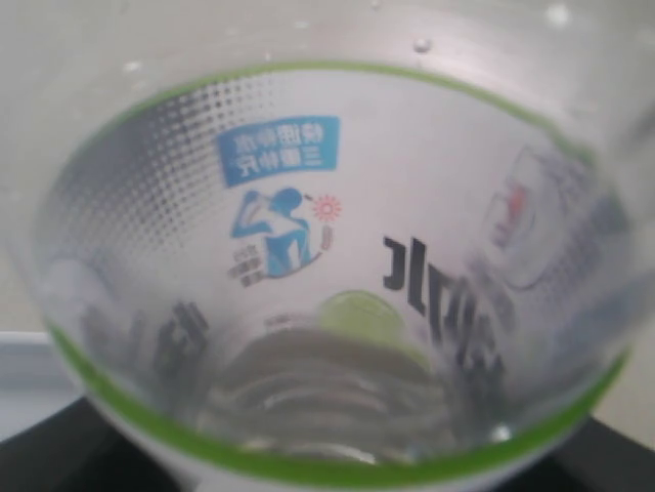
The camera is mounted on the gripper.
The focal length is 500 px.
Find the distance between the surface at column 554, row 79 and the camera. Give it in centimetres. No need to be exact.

roughly 36 centimeters

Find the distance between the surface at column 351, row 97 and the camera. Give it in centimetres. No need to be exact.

roughly 33 centimeters

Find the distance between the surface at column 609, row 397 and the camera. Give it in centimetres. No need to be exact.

roughly 18 centimeters

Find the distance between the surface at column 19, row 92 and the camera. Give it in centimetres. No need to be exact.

roughly 34 centimeters

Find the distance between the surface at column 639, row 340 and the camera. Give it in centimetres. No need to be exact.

roughly 20 centimeters

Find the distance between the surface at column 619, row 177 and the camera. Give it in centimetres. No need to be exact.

roughly 28 centimeters

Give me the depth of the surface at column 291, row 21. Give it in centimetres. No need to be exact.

roughly 43 centimeters

